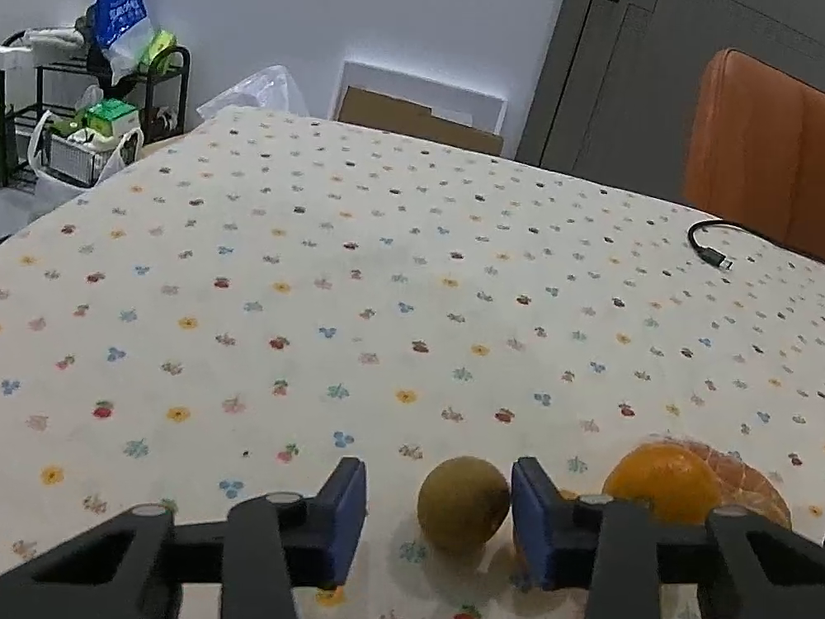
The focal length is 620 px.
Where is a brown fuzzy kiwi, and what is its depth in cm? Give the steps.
Location: (464, 492)
Edge pixels: (426, 538), (496, 468)
Apparent size = √((496 − 426)² + (538 − 468)²) = 99 px
Real size ≈ 2.8 cm
Depth = focal length × real size ÷ apparent size = 620 × 2.8 ÷ 99 = 17.5 cm
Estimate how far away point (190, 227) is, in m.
0.29
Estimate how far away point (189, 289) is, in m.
0.24
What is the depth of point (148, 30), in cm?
147.6
